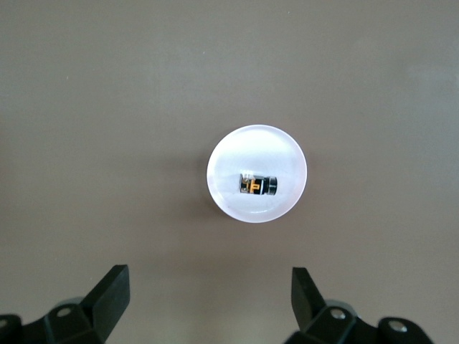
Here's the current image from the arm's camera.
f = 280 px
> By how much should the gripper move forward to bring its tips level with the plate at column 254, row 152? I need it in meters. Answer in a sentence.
Along where the gripper points, the separation between its tips and the plate at column 254, row 152 is 0.357 meters.
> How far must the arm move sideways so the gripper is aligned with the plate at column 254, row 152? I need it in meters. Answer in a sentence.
Centering the tool tip on the plate at column 254, row 152 calls for a sideways translation of 0.056 meters right.
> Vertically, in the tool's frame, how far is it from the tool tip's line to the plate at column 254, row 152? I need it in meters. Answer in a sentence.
Measured in the wrist cam image, the plate at column 254, row 152's vertical distance from the end effector's aim line is 0.057 meters up.
